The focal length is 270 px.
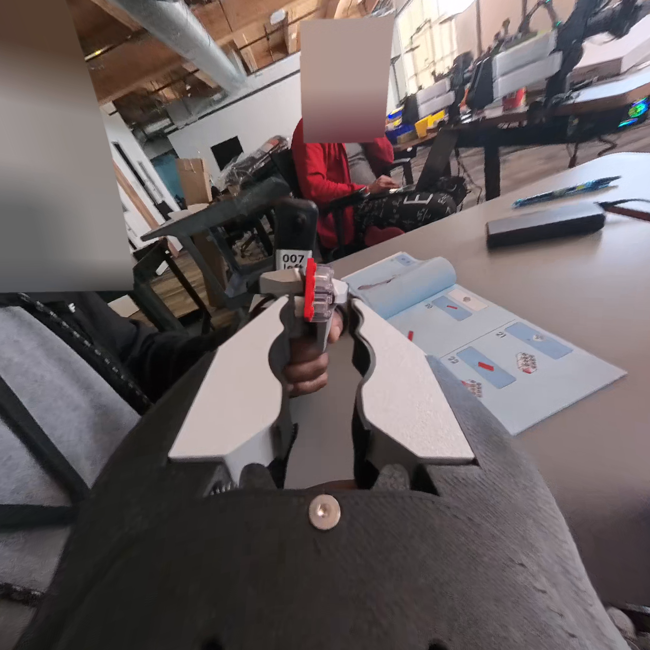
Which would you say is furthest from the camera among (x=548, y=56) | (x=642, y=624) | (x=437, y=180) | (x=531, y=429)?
(x=437, y=180)

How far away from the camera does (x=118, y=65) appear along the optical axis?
13.986ft

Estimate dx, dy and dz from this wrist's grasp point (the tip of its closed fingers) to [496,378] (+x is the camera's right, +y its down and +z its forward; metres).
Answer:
(0.157, 0.063, 0.093)

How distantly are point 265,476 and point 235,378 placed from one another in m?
0.033

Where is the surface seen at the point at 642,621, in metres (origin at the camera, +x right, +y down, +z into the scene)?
(0.134, 0.125, 0.116)

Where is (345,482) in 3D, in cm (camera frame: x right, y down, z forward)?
(1.7, 12.9, 22.4)

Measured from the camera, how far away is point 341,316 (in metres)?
0.270

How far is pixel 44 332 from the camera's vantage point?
253 mm

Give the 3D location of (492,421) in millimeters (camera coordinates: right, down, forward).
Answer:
(45, 26, 73)

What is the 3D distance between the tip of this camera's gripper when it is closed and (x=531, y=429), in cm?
19.0

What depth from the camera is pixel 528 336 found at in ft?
0.885

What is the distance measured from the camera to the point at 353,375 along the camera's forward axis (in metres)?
0.315

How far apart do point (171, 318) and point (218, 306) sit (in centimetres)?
123.6

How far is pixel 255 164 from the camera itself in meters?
1.491

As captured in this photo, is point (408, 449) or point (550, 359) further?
point (550, 359)

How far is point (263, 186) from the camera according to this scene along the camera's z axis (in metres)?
1.577

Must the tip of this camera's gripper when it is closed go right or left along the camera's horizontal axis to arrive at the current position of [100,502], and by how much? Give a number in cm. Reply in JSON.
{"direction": "left", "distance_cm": 4.4}

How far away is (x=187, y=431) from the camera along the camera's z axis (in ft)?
0.222

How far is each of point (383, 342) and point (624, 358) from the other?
0.252 metres

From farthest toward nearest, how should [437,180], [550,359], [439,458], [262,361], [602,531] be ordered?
[437,180], [550,359], [602,531], [262,361], [439,458]

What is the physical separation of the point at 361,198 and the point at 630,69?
0.987 m

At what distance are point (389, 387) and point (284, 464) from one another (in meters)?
0.214

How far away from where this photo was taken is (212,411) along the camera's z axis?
2.89 inches

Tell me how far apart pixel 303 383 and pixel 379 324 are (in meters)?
0.173

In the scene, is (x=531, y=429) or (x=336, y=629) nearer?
(x=336, y=629)

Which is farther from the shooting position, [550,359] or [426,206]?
[426,206]

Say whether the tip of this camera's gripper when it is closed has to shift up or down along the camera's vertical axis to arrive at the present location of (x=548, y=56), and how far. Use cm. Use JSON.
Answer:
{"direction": "up", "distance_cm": 84.5}
